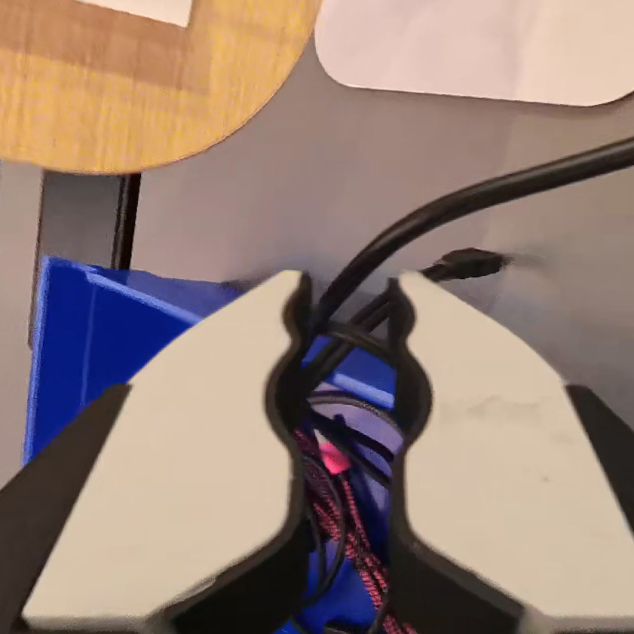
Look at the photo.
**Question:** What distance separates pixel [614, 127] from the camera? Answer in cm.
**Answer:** 23.2

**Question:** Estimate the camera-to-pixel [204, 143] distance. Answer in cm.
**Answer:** 13.1

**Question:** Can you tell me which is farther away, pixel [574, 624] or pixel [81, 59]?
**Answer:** pixel [81, 59]

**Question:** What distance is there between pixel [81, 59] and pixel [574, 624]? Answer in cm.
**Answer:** 12.7

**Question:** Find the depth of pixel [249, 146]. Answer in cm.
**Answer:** 34.8

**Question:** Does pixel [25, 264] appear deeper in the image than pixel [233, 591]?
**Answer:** Yes

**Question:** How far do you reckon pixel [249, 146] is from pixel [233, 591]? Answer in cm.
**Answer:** 31.0

